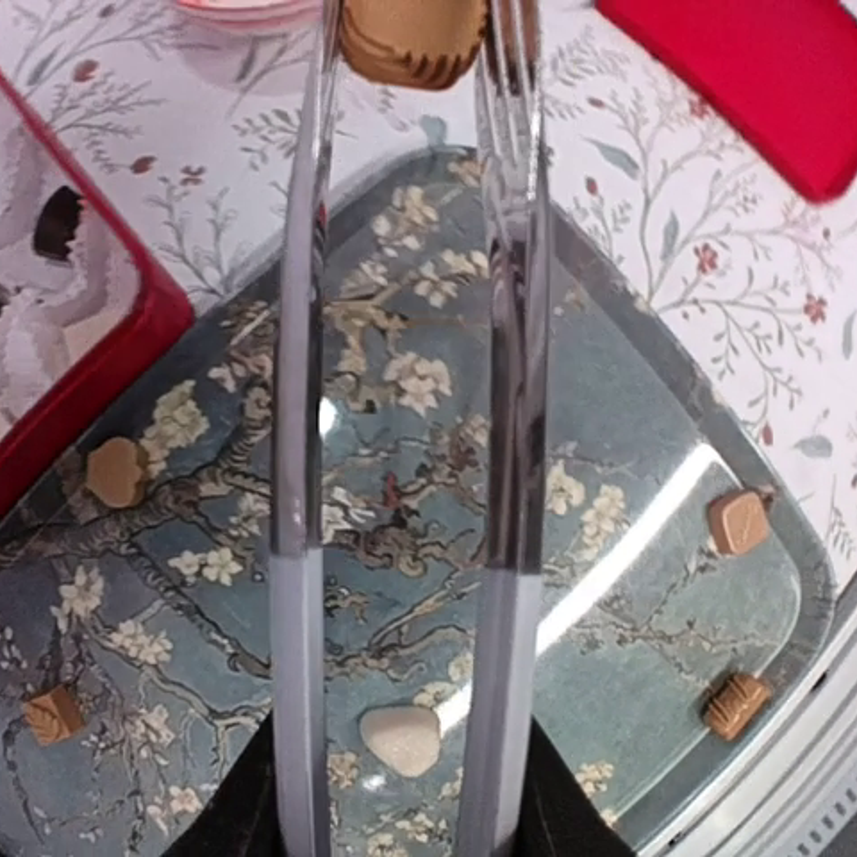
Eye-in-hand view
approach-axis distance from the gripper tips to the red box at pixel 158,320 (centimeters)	13.6
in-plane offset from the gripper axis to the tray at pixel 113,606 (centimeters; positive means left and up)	12.1, -8.3
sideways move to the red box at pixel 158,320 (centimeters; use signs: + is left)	8.6
